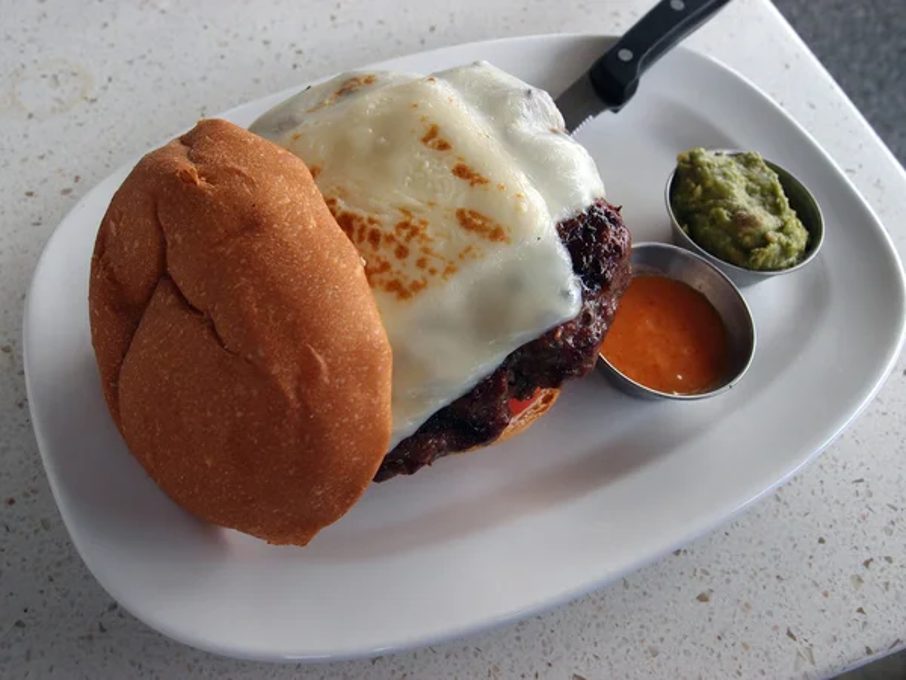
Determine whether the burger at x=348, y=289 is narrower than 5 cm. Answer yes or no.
No
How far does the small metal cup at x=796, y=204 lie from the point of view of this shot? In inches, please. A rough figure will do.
18 in, roughly.
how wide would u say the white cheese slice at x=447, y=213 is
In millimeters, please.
Approximately 89 mm.
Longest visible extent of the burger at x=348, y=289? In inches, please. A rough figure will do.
Roughly 6 in at its longest.
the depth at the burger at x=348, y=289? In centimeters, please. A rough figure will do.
33 cm or so.
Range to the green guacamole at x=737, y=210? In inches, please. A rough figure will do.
Looks like 17 in.
